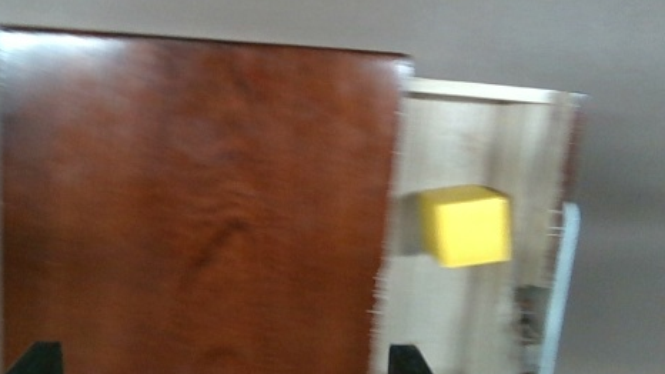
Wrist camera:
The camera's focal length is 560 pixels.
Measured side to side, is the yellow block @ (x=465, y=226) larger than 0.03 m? Yes.
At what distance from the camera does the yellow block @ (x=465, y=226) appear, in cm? 40 cm.
